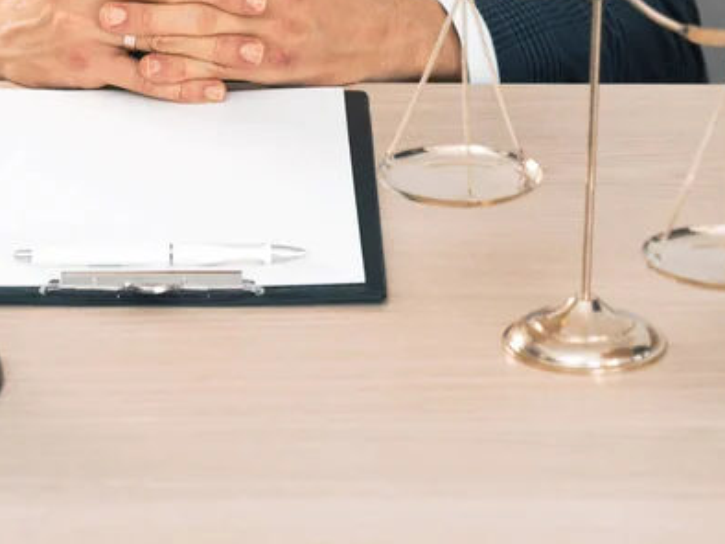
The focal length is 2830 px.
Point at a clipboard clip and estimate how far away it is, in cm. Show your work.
Pixel: (153, 282)
Edge pixels: (45, 283), (264, 289)
Apparent size = √((264 − 45)² + (289 − 283)²) = 219 px
Real size ≈ 10.7 cm
Depth = focal length × real size ÷ apparent size = 2830 × 10.7 ÷ 219 = 138.3 cm
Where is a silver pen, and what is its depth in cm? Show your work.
Pixel: (159, 256)
Edge pixels: (15, 256), (302, 252)
Apparent size = √((302 − 15)² + (256 − 252)²) = 287 px
Real size ≈ 14.3 cm
Depth = focal length × real size ÷ apparent size = 2830 × 14.3 ÷ 287 = 141.0 cm
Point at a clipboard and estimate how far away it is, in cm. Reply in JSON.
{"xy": [184, 280], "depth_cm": 138.3}
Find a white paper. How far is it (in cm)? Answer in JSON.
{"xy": [149, 181], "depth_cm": 151.4}
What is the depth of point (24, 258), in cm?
141.6
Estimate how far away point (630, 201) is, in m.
1.504
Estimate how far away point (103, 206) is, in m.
1.477
